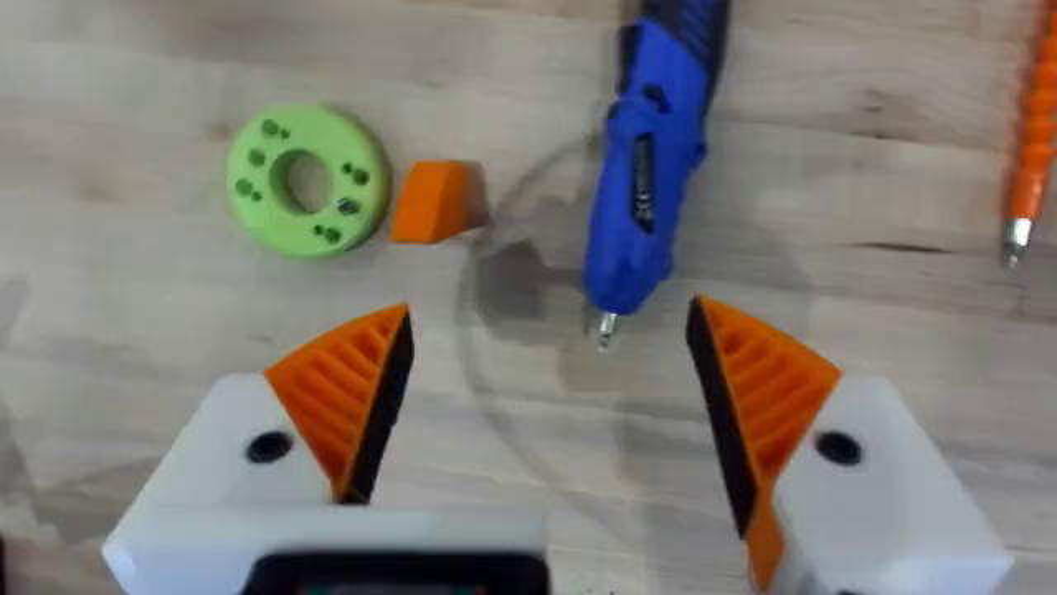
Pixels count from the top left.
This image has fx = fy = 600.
* **the lime-green round plastic disc at (291, 131) grasp width:** 9.1 cm
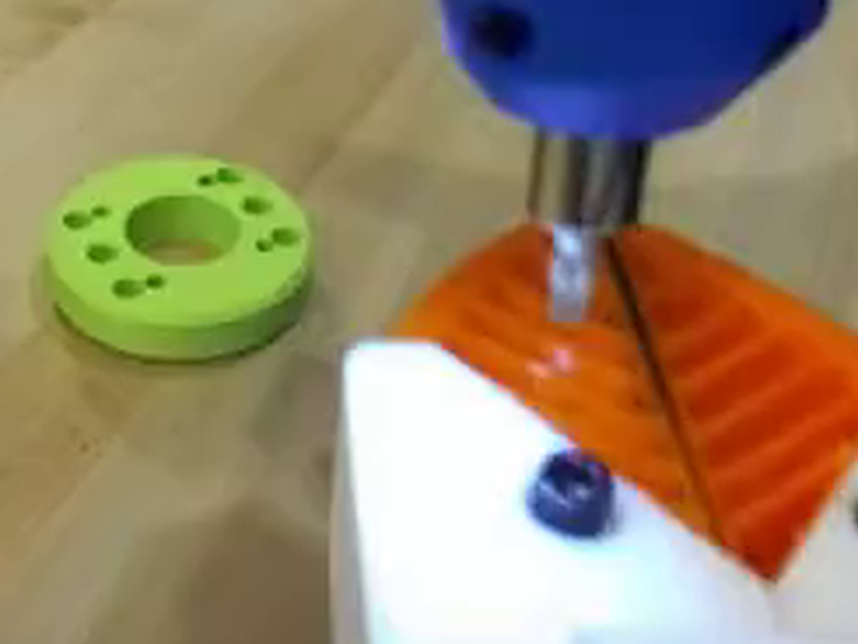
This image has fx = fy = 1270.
* **the lime-green disc at (180, 232) grasp width:** 8.4 cm
